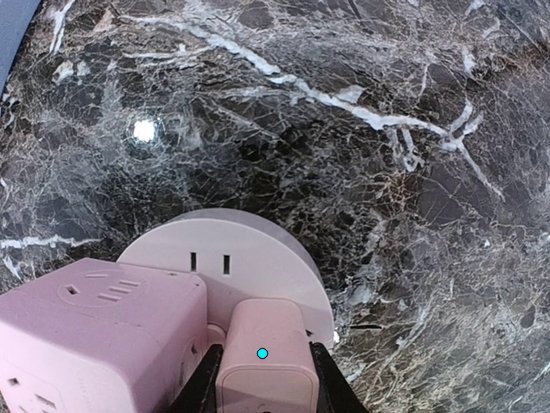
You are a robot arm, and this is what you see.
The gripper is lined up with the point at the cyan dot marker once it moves 0.1 cm to the left and 2.0 cm up.
